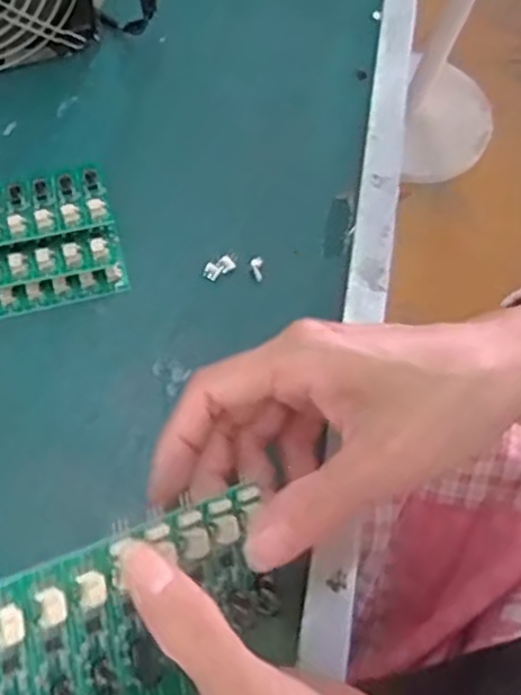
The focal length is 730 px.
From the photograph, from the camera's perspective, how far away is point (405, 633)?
479mm

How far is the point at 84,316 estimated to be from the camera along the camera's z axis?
0.364 metres

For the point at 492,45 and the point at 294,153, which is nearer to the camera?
the point at 294,153

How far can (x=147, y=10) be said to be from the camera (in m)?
0.389

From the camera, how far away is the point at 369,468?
0.263 metres

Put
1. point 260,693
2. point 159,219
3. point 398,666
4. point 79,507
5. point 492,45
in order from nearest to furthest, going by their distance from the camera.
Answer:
point 260,693 < point 79,507 < point 159,219 < point 398,666 < point 492,45

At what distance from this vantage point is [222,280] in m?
0.379

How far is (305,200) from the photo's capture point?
406 millimetres

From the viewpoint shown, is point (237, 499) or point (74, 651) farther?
point (237, 499)

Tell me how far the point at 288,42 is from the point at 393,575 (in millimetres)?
340

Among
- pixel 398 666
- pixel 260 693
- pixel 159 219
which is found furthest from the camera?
pixel 398 666

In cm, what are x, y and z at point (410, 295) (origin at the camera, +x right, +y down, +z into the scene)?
(25.1, -10.2, 132.4)

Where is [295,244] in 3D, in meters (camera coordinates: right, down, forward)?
(0.017, -0.057, 0.394)

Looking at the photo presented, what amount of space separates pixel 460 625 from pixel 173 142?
313mm

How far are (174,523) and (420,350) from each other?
0.347 feet

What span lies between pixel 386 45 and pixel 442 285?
2.966 feet

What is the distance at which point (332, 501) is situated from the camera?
0.261 meters

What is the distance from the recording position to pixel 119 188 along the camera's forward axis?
0.393 metres

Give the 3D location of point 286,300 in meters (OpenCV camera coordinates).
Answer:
(0.012, -0.026, 0.379)

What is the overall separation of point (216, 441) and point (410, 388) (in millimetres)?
76

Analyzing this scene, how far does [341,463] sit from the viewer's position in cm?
26.3

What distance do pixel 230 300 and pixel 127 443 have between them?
88 millimetres
